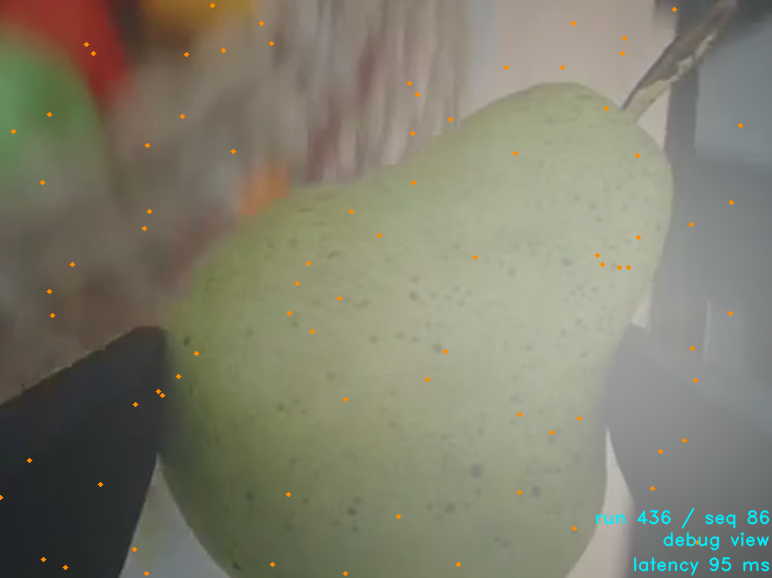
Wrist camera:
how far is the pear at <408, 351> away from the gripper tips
2.3 centimeters.
